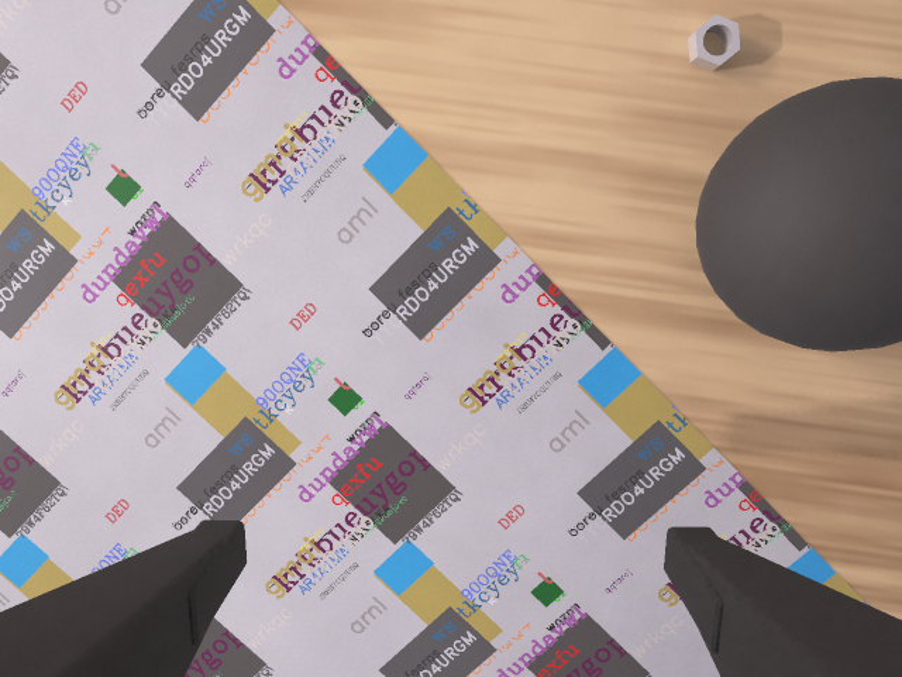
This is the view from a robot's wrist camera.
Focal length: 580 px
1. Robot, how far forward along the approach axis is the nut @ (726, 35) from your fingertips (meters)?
The nut @ (726, 35) is 0.048 meters ahead.
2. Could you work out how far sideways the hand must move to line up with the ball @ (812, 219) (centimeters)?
Just about 6.0 centimeters right.
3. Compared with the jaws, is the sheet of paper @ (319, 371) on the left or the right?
Should be left.
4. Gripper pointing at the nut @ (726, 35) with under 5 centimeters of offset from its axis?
No.
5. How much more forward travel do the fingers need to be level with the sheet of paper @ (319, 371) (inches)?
I'd say 2.0 inches.
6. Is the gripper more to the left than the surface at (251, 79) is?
No.
